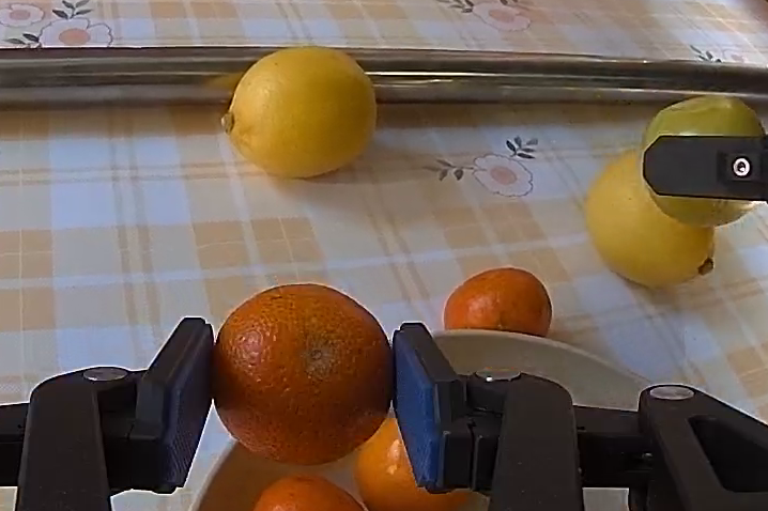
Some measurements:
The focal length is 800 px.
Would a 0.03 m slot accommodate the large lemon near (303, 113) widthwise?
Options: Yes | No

No

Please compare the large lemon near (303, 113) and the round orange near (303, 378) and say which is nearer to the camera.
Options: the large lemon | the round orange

the round orange

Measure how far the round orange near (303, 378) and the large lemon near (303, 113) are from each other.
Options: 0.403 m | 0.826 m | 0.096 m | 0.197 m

0.197 m

